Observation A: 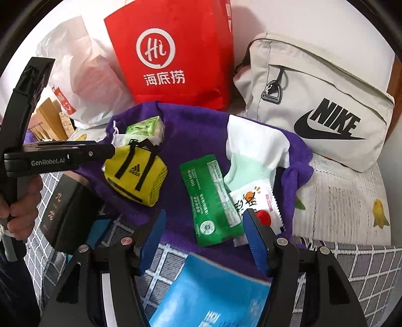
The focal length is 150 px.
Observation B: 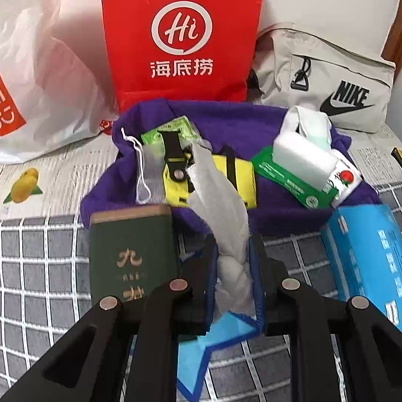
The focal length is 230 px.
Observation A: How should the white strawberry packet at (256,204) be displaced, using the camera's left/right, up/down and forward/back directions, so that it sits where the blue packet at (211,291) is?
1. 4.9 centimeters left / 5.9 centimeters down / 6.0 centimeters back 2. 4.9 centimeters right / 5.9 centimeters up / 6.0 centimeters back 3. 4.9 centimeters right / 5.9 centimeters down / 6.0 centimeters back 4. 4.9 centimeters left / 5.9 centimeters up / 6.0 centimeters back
1.

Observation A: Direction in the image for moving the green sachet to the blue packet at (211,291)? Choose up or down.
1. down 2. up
1.

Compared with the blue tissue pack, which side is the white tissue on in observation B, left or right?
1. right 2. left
2.

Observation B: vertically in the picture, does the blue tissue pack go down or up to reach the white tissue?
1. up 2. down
1.

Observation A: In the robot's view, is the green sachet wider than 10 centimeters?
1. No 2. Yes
1.

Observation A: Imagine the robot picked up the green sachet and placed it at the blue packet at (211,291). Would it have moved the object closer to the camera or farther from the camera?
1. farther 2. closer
2.

